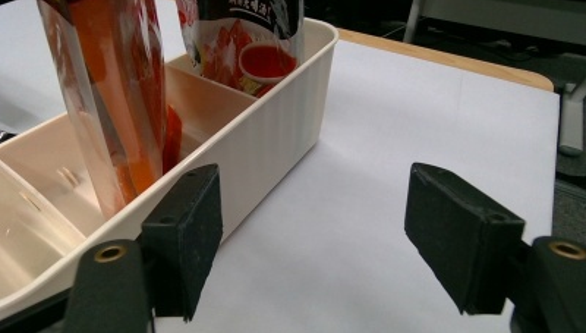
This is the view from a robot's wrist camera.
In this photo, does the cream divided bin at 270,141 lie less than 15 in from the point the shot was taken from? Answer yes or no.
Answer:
yes
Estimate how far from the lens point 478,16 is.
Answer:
about 1431 mm
